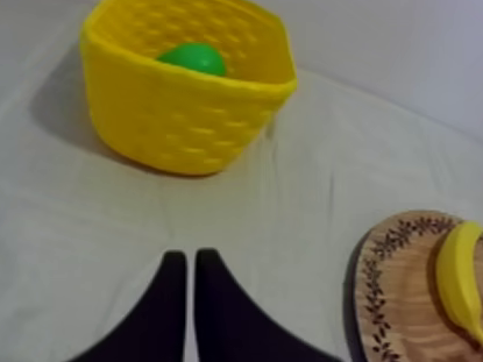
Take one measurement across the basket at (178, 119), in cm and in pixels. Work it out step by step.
Real size ≈ 17.9 cm
Opposite edges: (80, 44), (278, 110)
Apparent size = √((278 − 80)² + (110 − 44)²) = 209 px
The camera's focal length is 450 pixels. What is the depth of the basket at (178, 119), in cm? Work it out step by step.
Depth = focal length × real size / apparent size = 450 × 17.9 / 209 = 38.5 cm
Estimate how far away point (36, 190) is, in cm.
37.7
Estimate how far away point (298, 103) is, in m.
0.60
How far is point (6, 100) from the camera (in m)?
0.46
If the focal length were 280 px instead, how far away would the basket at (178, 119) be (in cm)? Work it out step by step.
Depth = focal length × real size / apparent size = 280 × 17.9 / 209 = 24.0 cm
